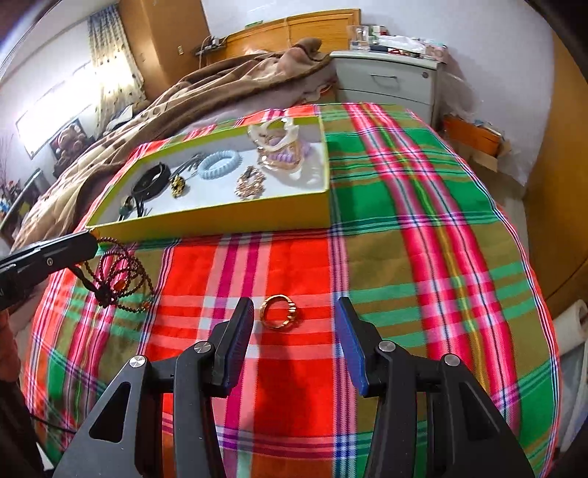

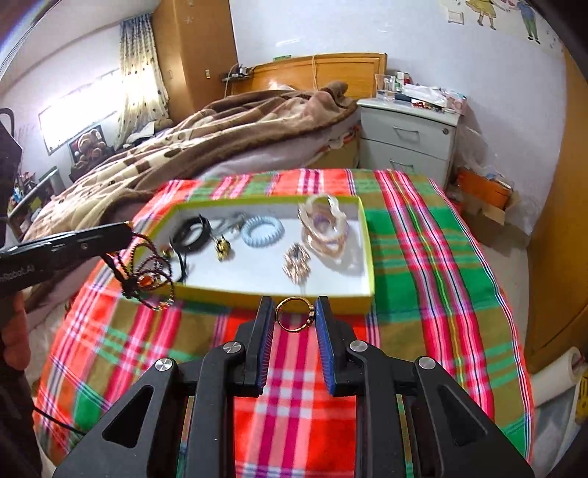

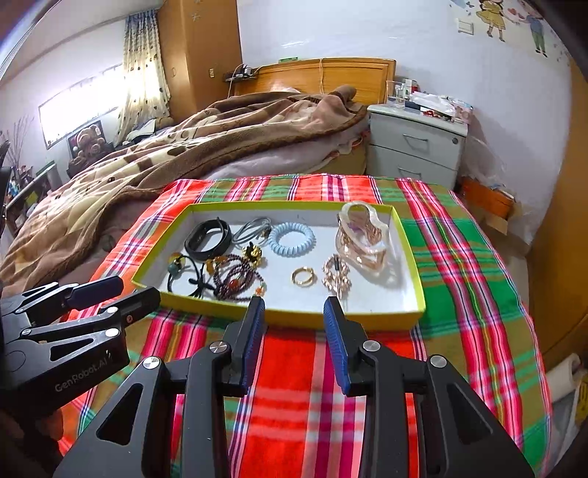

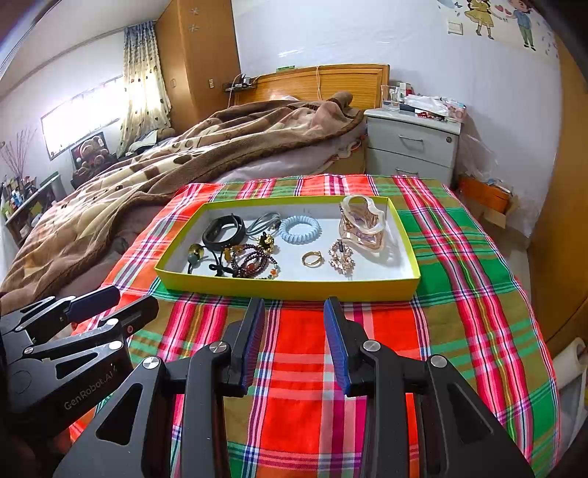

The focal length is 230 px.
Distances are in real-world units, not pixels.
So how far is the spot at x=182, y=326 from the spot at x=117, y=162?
approximately 212.5 cm

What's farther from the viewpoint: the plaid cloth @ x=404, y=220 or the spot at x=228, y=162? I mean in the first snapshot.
the spot at x=228, y=162

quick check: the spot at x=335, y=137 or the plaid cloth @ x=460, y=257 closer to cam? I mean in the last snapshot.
the plaid cloth @ x=460, y=257

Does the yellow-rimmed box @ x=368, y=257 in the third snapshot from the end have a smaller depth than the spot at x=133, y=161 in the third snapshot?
yes

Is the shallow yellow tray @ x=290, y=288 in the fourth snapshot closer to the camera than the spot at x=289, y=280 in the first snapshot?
no

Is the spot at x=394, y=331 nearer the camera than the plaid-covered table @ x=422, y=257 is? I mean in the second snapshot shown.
yes

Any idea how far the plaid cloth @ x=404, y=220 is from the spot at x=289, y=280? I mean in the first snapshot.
approximately 9.6 cm

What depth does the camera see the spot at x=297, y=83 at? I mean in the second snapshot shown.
approximately 125.3 cm

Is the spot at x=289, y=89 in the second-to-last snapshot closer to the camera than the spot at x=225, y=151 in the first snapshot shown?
no

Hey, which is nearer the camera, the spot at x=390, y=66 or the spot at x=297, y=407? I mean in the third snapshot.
the spot at x=297, y=407

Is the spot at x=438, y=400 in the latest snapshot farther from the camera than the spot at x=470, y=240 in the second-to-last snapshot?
no

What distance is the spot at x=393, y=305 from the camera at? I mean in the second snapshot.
approximately 19.1 cm

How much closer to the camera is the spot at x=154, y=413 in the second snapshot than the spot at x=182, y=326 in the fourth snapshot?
15.8 cm

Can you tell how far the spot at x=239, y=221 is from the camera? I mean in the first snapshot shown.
approximately 16.2 cm

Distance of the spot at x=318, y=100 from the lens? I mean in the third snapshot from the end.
approximately 77.9 cm

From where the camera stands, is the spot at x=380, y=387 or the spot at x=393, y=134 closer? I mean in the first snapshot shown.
the spot at x=380, y=387

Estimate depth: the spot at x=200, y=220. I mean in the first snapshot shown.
approximately 16.2 cm

